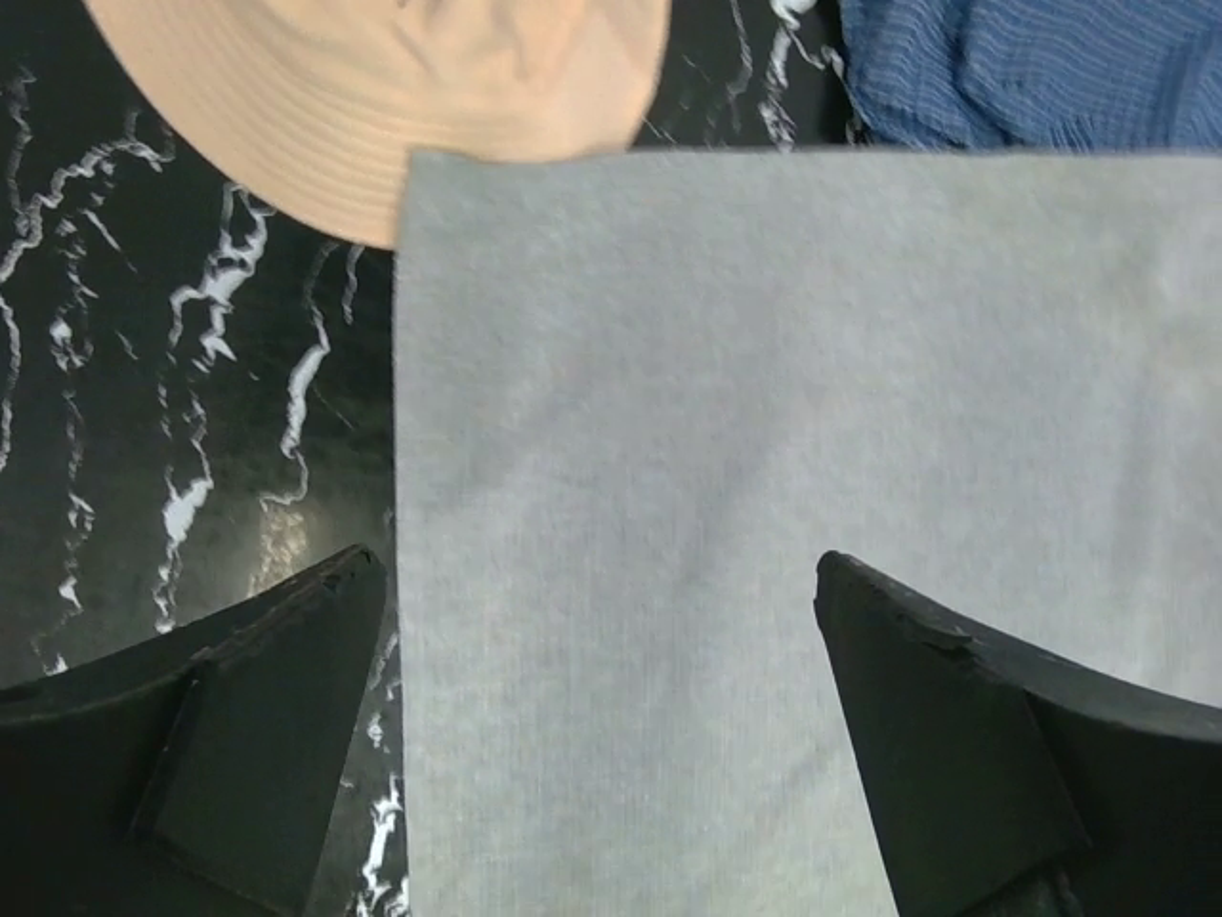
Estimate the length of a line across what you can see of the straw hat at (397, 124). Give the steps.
True span ≈ 20.1 cm
Endpoints: (168, 124), (640, 124)
Span in pixels = 640 - 168 = 472 px
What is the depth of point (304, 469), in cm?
32.0
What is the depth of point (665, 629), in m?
0.36
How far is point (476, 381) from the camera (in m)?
0.34
